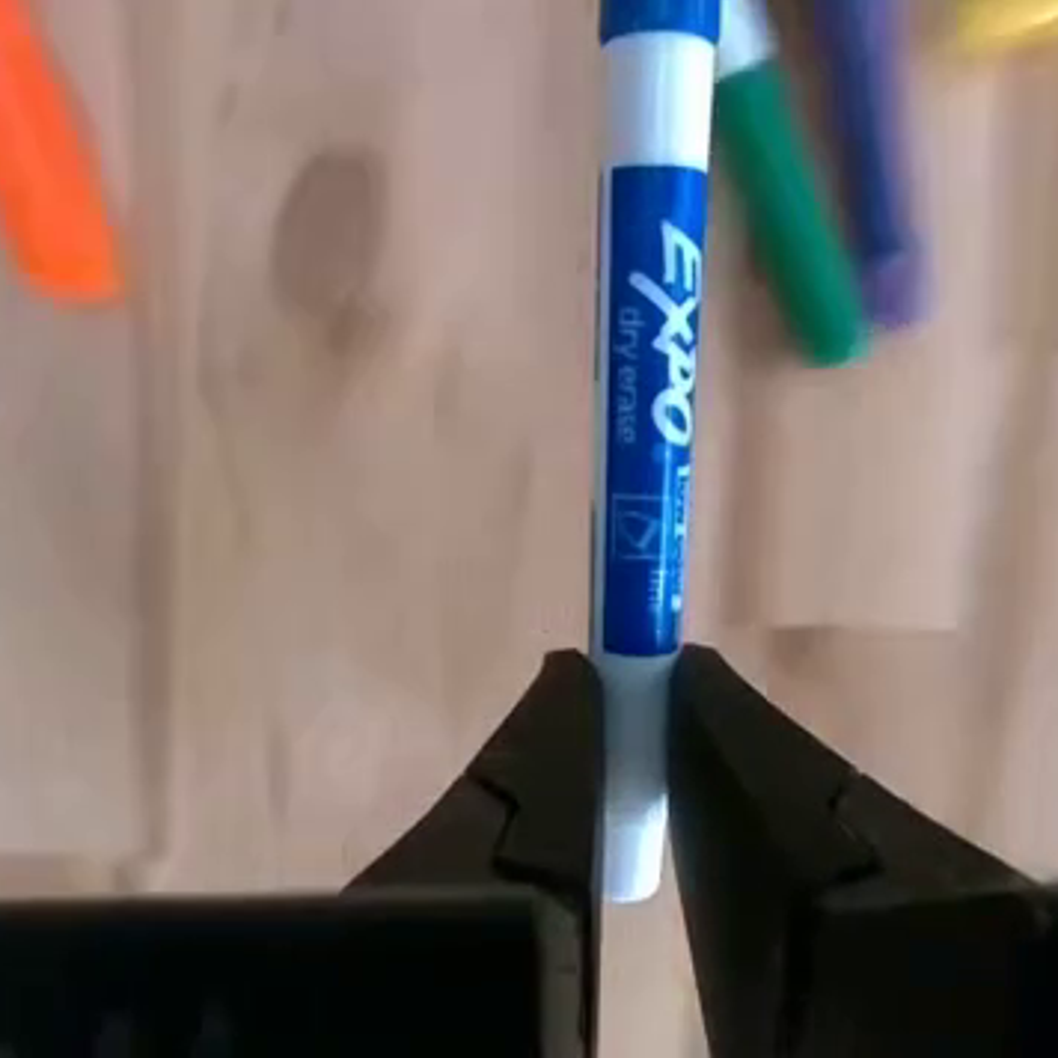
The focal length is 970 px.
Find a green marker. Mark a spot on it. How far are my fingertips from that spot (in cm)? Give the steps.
Where the fingertips would meet: pixel (637, 690), depth ≈ 10.9 cm
Green marker: pixel (756, 132), depth ≈ 14.8 cm
Forward = object depth - fingertip depth = 14.8 - 10.9 = 3.9 cm
Right of the fingertips ≈ 2.2 cm
Down from the fingertips ≈ -7.9 cm
Total distance = sqrt(forward^2 + right^2 + down^2) = sqrt(3.9^2 + 2.2^2 + (-7.9)^2) = 9.1 cm
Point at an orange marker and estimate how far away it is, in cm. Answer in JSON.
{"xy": [31, 150], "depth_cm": 14.0}
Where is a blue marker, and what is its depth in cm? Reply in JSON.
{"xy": [631, 340], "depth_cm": 8.9}
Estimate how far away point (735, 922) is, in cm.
7.2
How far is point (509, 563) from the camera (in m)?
0.158
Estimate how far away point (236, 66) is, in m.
0.148
